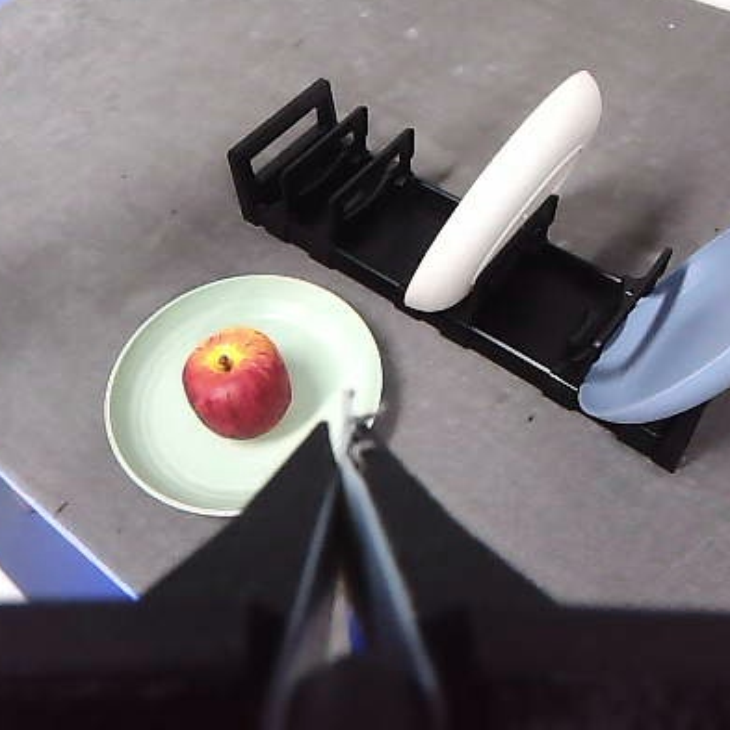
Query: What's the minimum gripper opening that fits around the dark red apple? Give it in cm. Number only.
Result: 6.6
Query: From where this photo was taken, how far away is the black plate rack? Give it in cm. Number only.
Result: 63.7
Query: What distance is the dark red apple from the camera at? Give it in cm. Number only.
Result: 54.7
